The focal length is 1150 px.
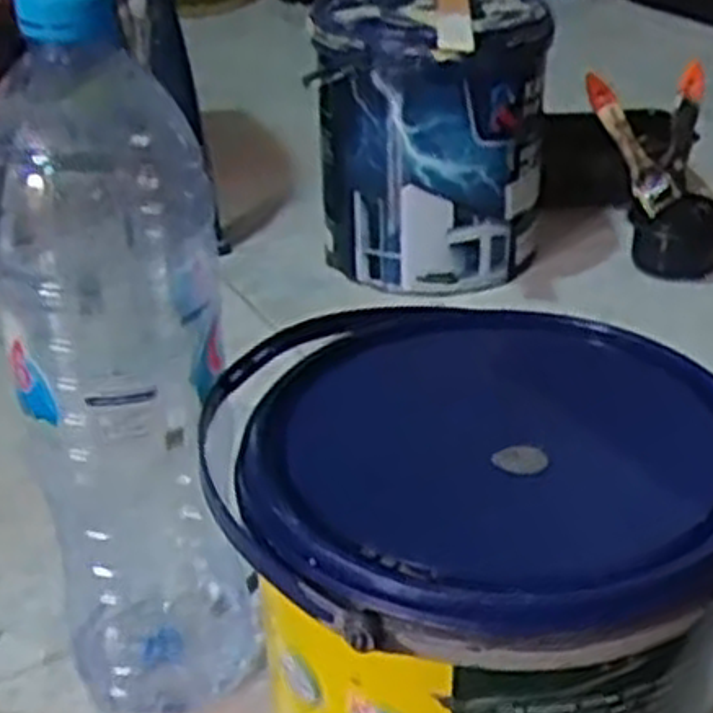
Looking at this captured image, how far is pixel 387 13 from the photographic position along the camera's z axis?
841mm

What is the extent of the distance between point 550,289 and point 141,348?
0.464 m

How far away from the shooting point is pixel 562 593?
32.3cm

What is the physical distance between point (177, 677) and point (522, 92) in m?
0.502

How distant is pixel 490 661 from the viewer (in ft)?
1.061

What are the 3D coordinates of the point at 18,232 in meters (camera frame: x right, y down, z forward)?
(-0.117, -0.043, 0.410)

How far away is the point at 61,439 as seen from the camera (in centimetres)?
45.2

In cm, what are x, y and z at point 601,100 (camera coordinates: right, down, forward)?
(19.6, -20.4, 92.4)

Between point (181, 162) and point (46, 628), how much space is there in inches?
10.12

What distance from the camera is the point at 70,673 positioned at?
1.849 feet

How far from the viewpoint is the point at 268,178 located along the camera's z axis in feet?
3.506

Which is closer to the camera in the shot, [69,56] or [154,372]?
[69,56]

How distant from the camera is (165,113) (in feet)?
1.487

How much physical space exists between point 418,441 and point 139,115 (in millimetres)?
168

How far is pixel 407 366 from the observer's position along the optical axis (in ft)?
1.431

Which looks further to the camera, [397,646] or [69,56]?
[69,56]

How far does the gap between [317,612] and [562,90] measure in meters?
1.229

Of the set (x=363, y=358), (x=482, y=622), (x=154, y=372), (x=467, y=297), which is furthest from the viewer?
(x=467, y=297)

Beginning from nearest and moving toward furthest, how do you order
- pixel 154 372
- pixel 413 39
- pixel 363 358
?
pixel 363 358 < pixel 154 372 < pixel 413 39

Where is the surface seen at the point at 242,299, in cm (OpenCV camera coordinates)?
(-8.4, -4.2, 86.2)

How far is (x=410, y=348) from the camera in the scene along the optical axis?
1.461ft

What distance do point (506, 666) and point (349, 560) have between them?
5.5cm

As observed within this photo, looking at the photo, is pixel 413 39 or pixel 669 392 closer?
pixel 669 392
